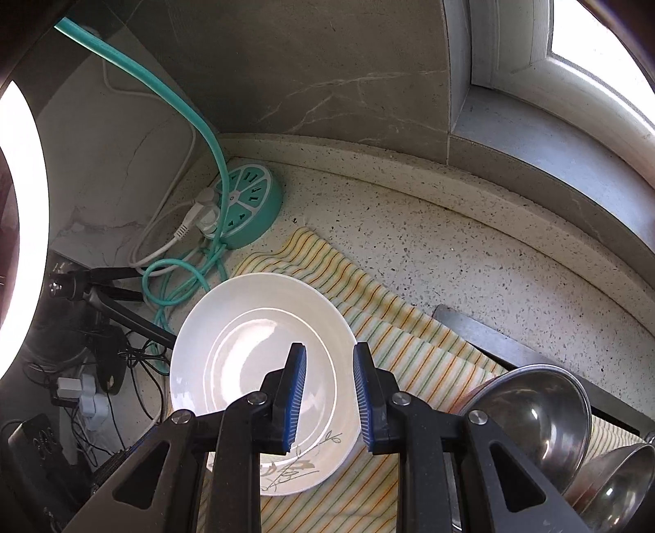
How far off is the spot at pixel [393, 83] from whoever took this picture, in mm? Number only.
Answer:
140
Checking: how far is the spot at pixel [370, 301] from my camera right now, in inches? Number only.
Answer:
8.6
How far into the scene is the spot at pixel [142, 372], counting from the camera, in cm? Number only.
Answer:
29.0
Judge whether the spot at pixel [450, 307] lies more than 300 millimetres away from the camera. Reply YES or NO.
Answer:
NO
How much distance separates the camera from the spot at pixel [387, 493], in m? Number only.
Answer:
0.137
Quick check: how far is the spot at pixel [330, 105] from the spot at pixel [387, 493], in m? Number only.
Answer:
0.331
